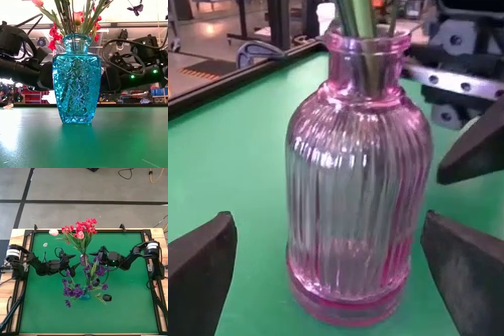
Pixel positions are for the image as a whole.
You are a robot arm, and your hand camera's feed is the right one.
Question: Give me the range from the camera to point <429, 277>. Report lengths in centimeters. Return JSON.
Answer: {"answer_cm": 18.8}

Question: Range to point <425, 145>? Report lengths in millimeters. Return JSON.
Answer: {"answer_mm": 127}

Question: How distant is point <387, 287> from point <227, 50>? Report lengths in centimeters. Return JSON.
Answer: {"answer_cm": 411.6}

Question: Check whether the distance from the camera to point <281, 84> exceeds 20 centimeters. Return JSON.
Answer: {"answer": true}

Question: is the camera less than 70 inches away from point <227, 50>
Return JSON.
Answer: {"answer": false}

